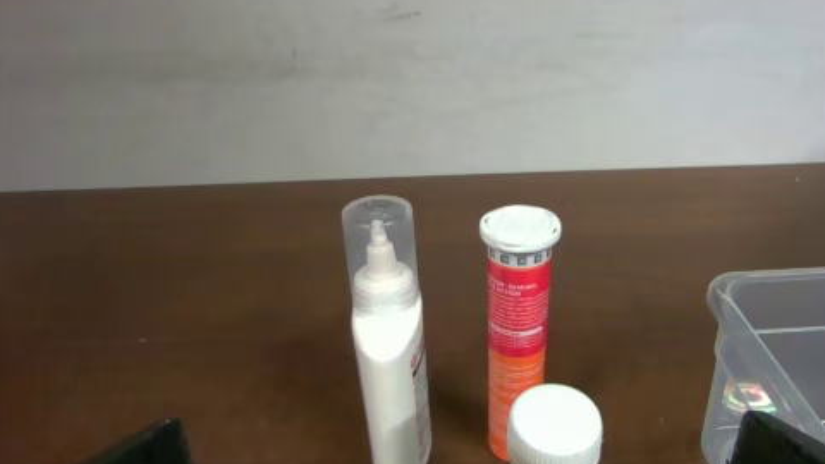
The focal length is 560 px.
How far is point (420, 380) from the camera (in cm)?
25.6
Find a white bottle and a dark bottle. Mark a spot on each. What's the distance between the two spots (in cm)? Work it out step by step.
White bottle: at (387, 315), depth ≈ 24.3 cm
Dark bottle: at (556, 425), depth ≈ 17.5 cm
Offset in the image plane ≈ 6.8 cm
Depth offset = 24.3 - 17.5 = 6.8 cm
Straight-line distance = √(offset in the image plane² + depth offset²) = √(6.8² + 6.8²) = 9.6 cm
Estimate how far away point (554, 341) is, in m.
0.381
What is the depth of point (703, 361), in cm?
36.0
